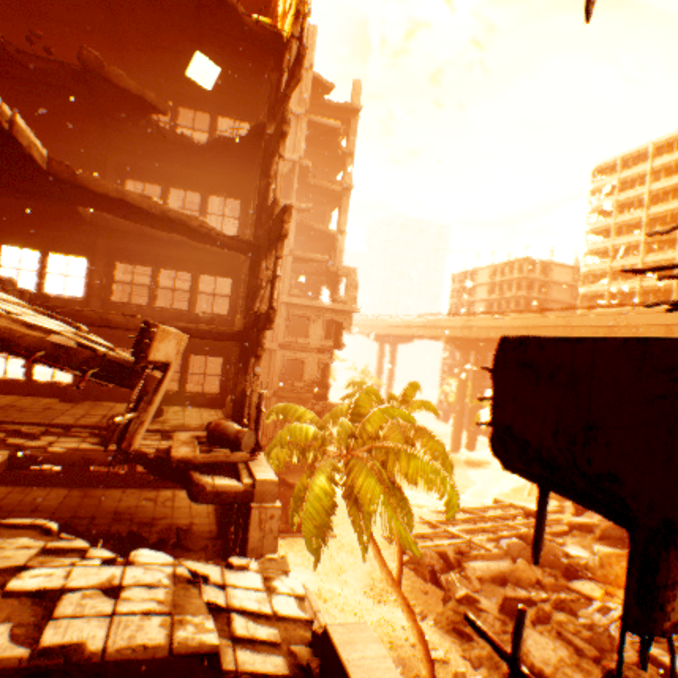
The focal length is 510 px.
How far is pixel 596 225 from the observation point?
7037cm

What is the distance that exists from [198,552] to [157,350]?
8.44 m

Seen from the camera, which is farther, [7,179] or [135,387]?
[7,179]

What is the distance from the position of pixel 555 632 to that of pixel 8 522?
2086cm

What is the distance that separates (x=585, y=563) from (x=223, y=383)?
2428 centimetres

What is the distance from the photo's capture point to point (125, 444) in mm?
6755

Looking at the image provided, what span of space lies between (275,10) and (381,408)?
14.7 meters

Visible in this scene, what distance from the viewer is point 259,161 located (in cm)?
1615

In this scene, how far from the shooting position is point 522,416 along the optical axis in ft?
8.60

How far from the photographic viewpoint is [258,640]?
5.42 metres

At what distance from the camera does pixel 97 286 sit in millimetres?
17651

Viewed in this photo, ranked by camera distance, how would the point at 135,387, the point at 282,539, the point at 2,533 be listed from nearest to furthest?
the point at 135,387 < the point at 2,533 < the point at 282,539

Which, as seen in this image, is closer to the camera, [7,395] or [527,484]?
[7,395]

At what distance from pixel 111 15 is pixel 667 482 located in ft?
59.4

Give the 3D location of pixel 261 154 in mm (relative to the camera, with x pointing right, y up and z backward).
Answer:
(-2381, 5690, -15510)

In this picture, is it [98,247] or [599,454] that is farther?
[98,247]

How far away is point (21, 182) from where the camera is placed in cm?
1152

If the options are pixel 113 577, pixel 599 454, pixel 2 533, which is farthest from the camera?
pixel 2 533

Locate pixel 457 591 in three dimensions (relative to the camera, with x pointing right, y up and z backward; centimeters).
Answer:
(554, -1182, -2373)

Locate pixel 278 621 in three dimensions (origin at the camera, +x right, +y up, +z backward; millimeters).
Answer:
(-709, -3338, -6019)

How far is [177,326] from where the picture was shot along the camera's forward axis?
14.1 meters

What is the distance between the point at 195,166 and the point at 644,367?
18462 mm

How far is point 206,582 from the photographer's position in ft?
20.6
